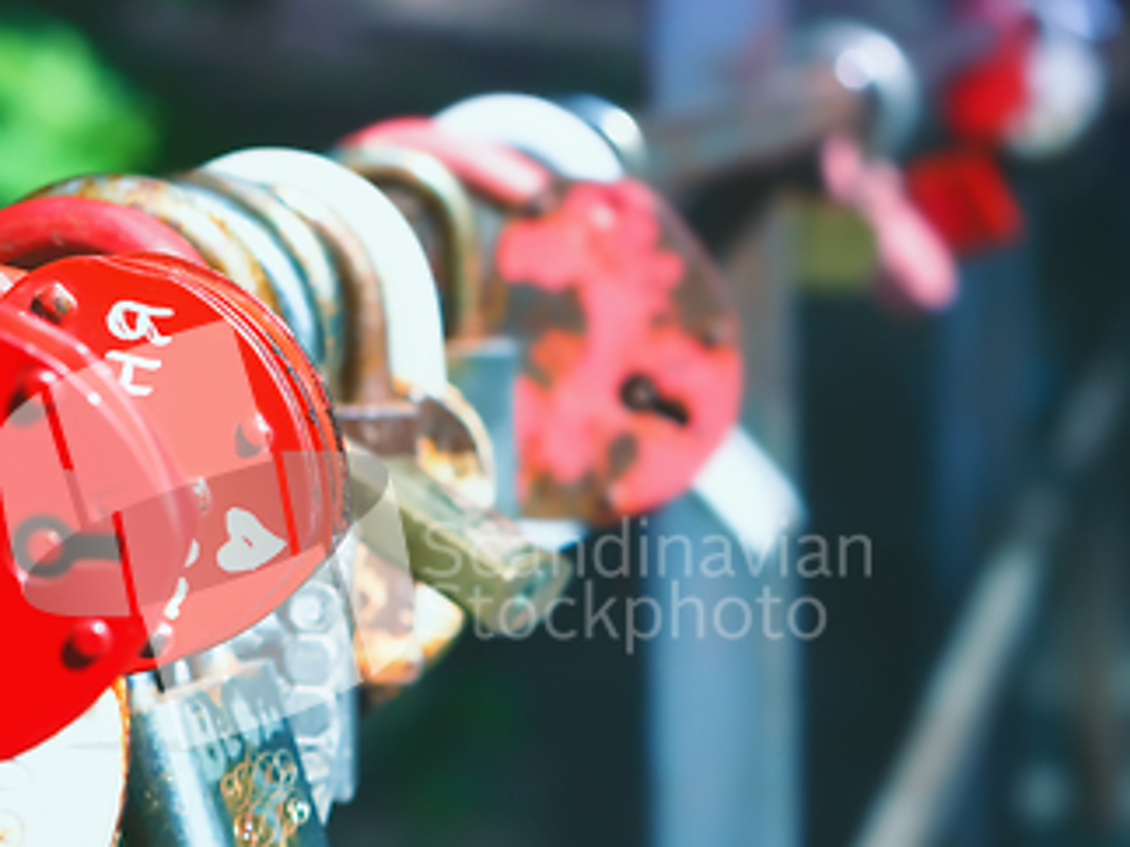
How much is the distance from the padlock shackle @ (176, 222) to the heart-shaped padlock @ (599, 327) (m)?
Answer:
Looks like 0.232 m.
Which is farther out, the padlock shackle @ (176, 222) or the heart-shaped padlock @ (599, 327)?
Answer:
Looks like the heart-shaped padlock.
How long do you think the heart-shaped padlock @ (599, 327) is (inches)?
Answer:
It measures roughly 4.3 in.
